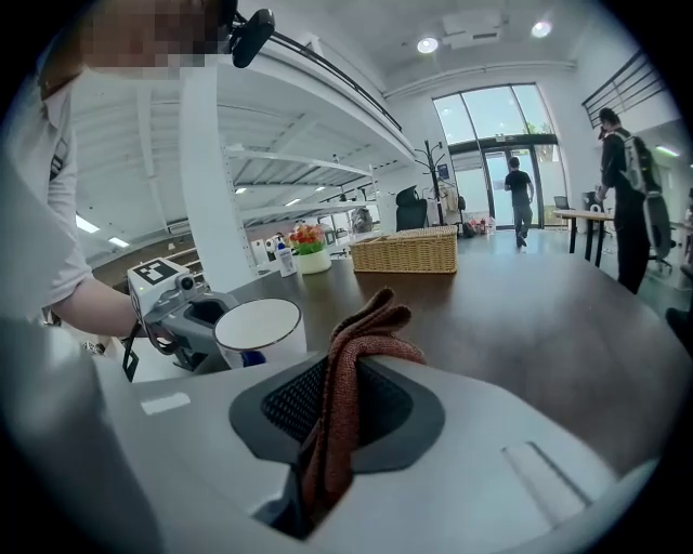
In terms of distance to the camera, which is greater: the spot at (x=488, y=266) or the spot at (x=444, y=165)?
That would be the spot at (x=444, y=165).

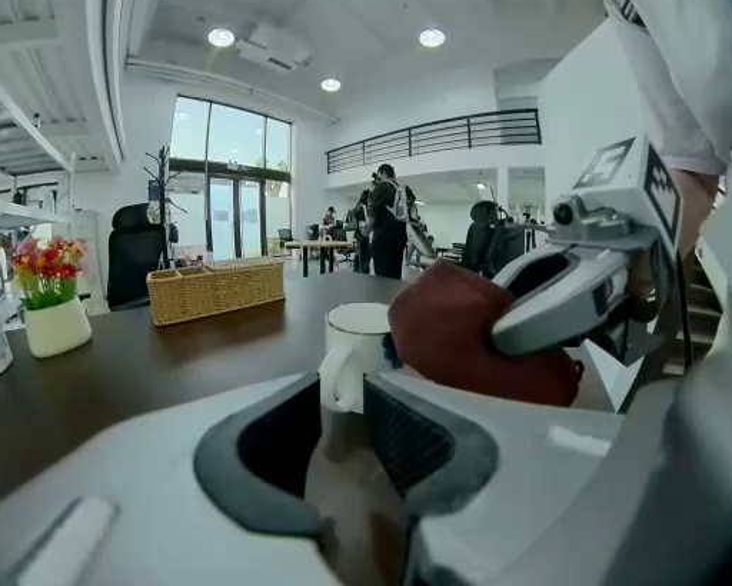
In terms of distance to the camera, which is greater: the spot at (x=229, y=182) or the spot at (x=503, y=146)?
That would be the spot at (x=229, y=182).

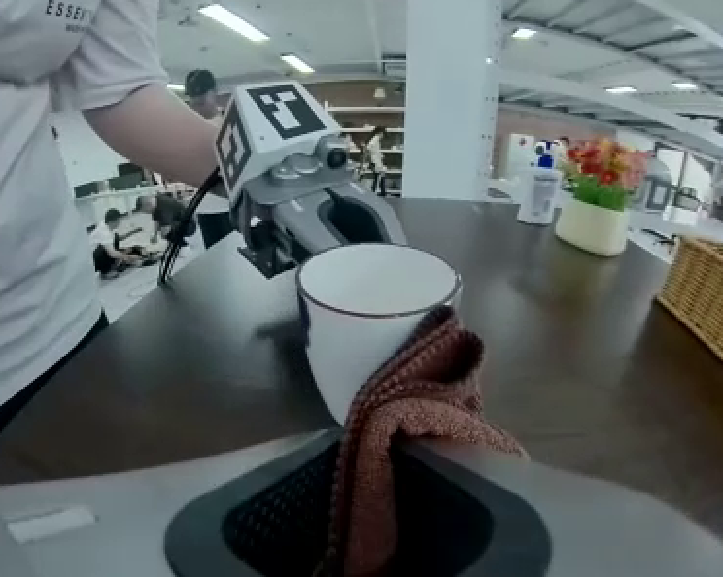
In terms of distance to the camera, which is greater: the spot at (x=236, y=352) or the spot at (x=251, y=119)?
That would be the spot at (x=236, y=352).

